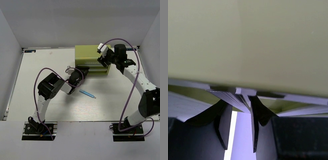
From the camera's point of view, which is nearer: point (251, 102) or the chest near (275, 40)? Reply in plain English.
Between point (251, 102) and the chest near (275, 40), the lens is nearest to the chest near (275, 40).
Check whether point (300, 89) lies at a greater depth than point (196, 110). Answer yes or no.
No.
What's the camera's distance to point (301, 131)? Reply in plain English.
The depth of point (301, 131) is 32 mm.
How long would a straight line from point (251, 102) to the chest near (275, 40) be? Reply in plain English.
The actual distance between point (251, 102) and the chest near (275, 40) is close to 74 mm.
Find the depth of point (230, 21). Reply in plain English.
The range from the camera to point (230, 21) is 47 mm.
